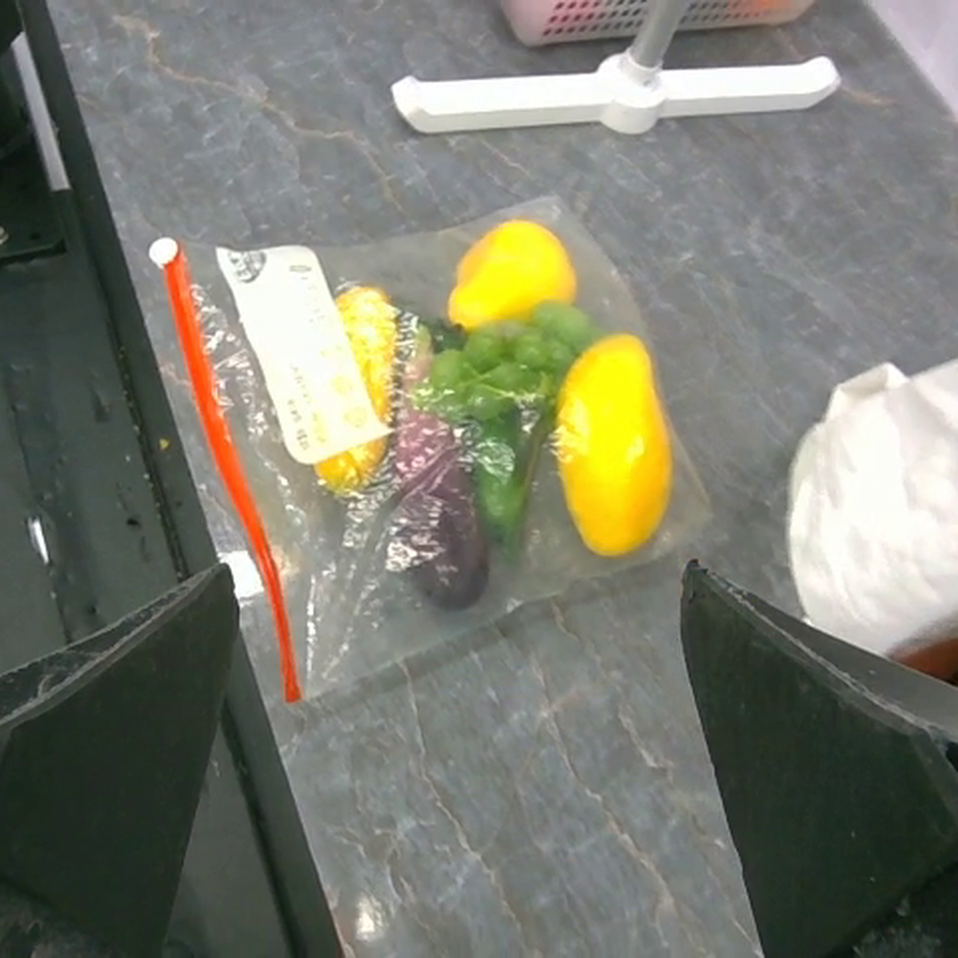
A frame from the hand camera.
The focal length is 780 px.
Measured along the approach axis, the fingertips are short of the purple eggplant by 18.2 centimeters.
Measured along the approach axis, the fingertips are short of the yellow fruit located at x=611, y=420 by 20.9 centimeters.
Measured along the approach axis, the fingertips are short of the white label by 24.7 centimeters.
